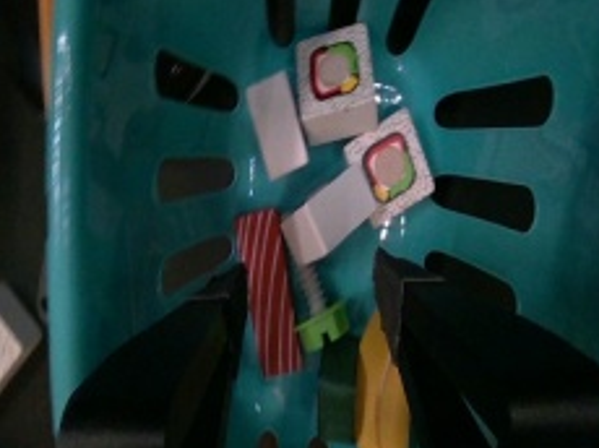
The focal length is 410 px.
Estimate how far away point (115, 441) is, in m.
0.070
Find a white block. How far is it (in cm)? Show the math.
Pixel: (272, 105)
Endpoints: (255, 132), (298, 120)
Span in the image = sqrt((298 - 255)^2 + (132 - 120)^2) = 45 px
Actual span: about 2.3 cm
Distance = focal length * actual span / span in the image = 410 * 2.3 / 45 = 21.0 cm
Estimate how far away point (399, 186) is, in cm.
22.8
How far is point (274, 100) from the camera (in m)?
0.218
